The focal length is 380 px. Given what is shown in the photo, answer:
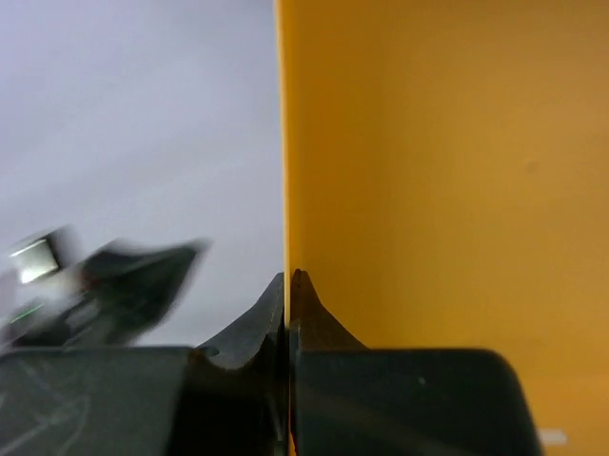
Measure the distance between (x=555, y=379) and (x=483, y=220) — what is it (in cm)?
7.9

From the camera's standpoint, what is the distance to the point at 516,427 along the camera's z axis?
1.15 inches

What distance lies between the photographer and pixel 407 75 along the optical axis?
135 millimetres

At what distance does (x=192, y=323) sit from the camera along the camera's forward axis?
0.557m

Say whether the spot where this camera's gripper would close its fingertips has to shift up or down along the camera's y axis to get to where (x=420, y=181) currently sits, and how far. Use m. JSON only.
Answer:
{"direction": "up", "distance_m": 0.038}

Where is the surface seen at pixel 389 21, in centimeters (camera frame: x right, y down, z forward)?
(2.9, -7.3, 13.0)

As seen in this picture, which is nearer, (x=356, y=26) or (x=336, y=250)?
(x=356, y=26)

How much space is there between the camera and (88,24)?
23.36 inches

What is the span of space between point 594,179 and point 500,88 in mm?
51

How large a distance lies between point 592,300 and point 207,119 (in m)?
0.607

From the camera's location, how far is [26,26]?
56.2 centimetres

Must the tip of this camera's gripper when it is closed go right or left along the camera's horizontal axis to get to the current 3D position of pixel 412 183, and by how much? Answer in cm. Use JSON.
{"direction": "right", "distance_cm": 4.6}

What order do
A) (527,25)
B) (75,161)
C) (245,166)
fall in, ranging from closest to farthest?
(527,25) → (245,166) → (75,161)

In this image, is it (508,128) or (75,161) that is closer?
(508,128)

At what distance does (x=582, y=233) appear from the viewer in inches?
5.77

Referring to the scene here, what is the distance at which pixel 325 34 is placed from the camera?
13.3 centimetres

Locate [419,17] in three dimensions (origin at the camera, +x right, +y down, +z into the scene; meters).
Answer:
(0.039, -0.074, 0.130)

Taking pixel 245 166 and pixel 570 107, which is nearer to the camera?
pixel 570 107

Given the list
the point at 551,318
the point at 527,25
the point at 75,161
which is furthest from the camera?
the point at 75,161

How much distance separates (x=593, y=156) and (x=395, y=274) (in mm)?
86

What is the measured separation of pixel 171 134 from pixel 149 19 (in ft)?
0.620

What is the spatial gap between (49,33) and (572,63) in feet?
2.319

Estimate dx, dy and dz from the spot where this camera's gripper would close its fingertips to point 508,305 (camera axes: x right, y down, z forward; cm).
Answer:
(8.9, 1.2, 0.6)

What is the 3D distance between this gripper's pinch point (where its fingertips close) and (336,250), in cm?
2.1

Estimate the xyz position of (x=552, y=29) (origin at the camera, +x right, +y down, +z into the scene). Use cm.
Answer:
(8.5, -7.0, 12.9)

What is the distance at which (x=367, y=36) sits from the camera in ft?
0.433

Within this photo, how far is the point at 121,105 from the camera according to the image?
0.639 meters
